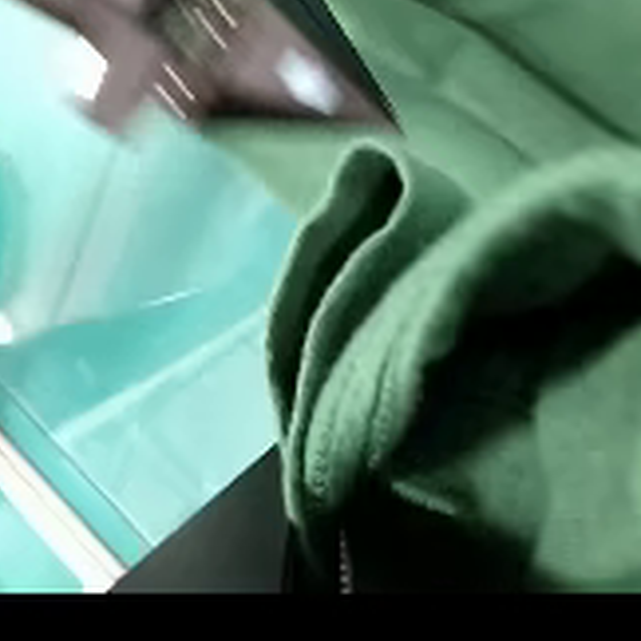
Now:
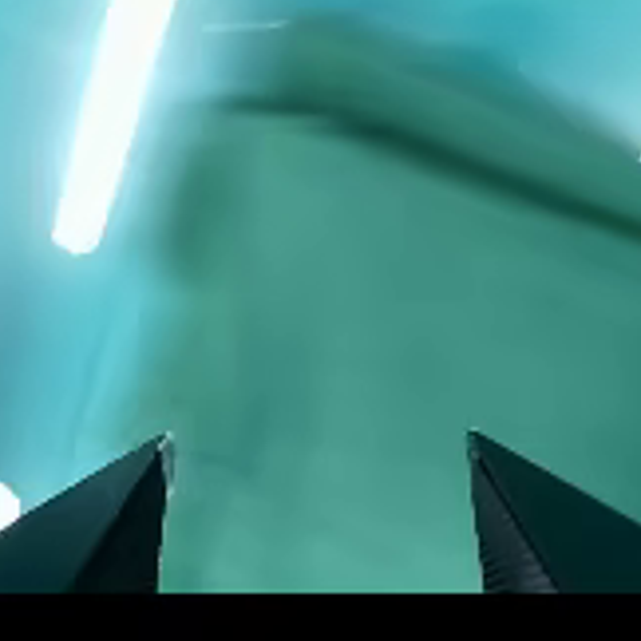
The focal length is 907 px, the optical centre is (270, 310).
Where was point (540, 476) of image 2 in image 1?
on the gripper
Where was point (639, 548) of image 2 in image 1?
on the gripper
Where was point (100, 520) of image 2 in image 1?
on the gripper
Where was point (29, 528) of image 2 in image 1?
on the gripper
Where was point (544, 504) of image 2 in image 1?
on the gripper
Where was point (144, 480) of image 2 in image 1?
on the gripper
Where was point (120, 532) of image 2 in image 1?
on the gripper
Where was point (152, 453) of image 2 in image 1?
on the gripper
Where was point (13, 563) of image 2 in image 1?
on the gripper
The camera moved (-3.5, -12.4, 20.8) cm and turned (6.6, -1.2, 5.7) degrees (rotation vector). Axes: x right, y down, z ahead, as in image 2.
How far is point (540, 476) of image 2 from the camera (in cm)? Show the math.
In image 1: it moves with the camera, so can't triangulate
Estimated depth ≈ 14.2 cm
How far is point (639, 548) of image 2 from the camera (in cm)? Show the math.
In image 1: it moves with the camera, so can't triangulate
Estimated depth ≈ 11.6 cm
